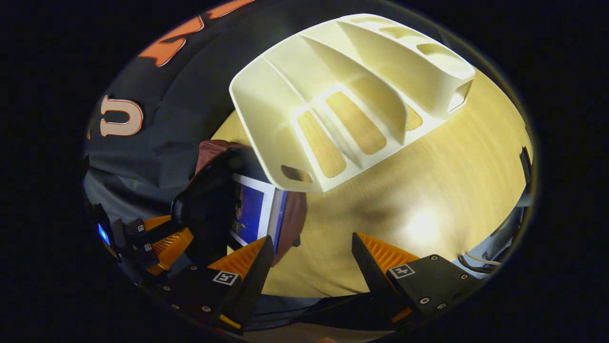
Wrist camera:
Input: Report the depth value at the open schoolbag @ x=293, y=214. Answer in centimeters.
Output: 26.5 centimeters
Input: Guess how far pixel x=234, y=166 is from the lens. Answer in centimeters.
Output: 29.4 centimeters
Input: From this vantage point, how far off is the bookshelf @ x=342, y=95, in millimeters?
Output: 274 millimeters
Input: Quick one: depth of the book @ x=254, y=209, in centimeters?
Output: 26.6 centimeters
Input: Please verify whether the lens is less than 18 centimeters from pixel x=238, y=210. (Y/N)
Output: N
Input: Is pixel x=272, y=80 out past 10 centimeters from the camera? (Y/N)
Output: Y
